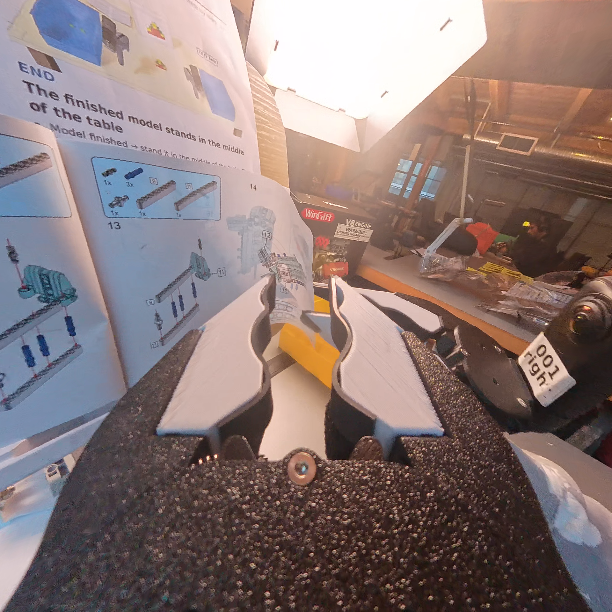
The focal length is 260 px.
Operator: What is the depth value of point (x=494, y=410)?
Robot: Approximately 6.1 in
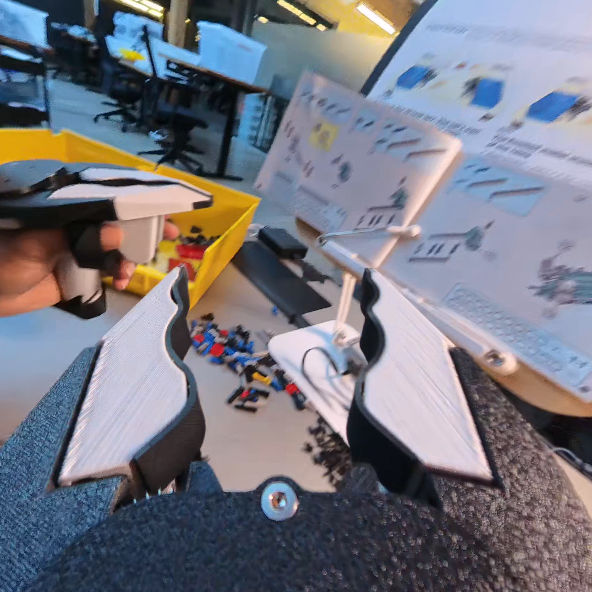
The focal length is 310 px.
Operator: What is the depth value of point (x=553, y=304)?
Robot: Approximately 9.4 in
